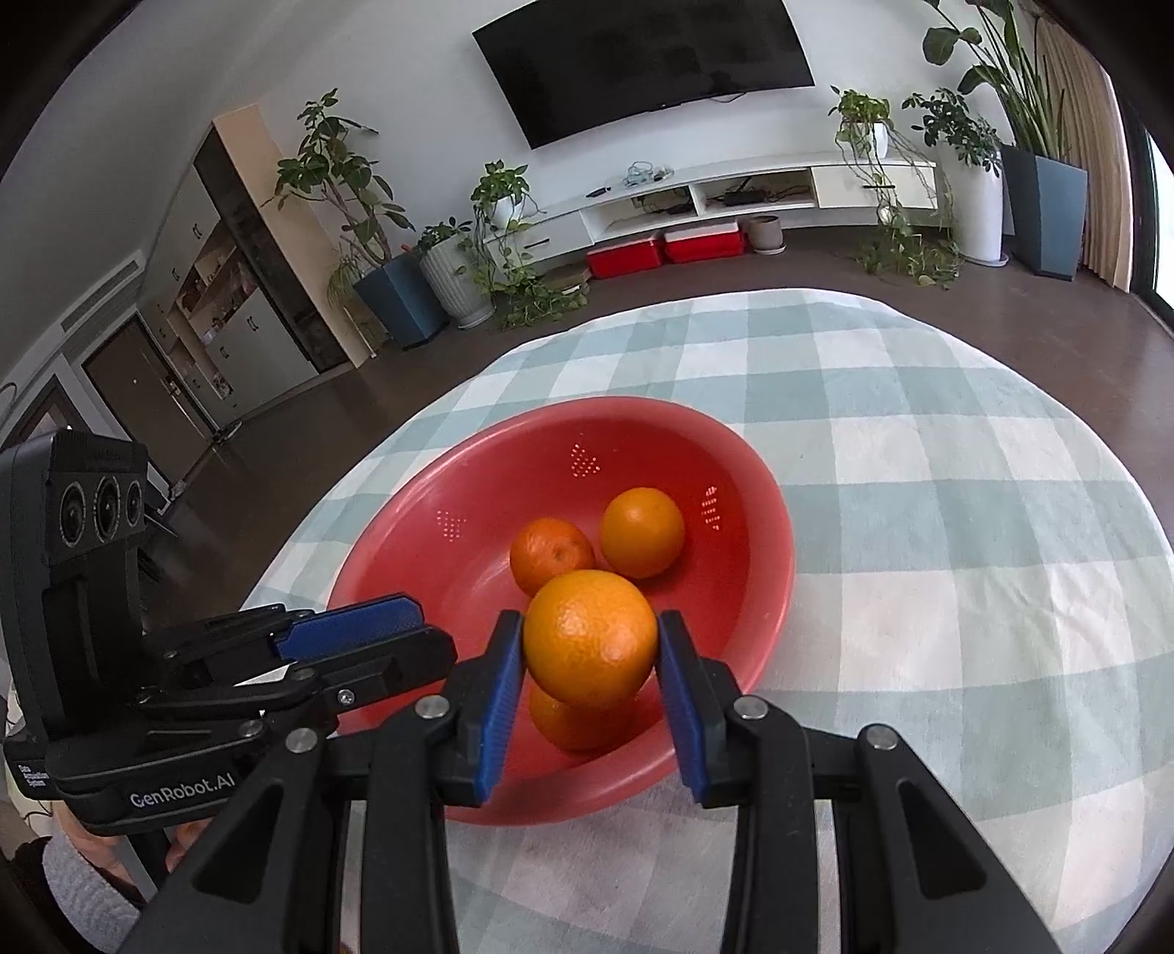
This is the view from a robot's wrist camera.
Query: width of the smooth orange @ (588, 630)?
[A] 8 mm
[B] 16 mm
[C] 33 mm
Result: C
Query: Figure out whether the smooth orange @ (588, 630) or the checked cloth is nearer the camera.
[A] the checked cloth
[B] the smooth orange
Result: B
